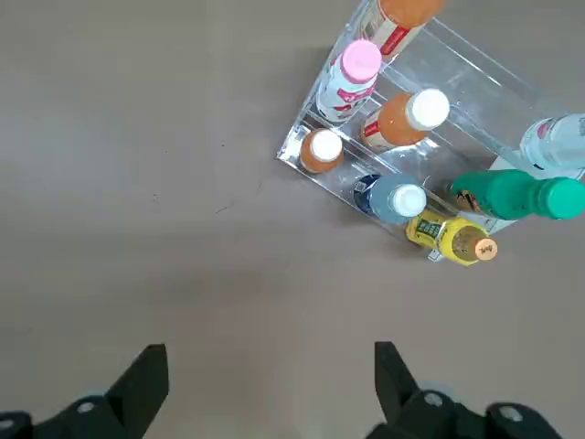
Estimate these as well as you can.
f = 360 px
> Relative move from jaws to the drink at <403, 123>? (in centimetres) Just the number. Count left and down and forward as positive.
-12.6, -13.3, +24.2
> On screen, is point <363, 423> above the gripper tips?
no
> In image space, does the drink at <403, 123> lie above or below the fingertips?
above
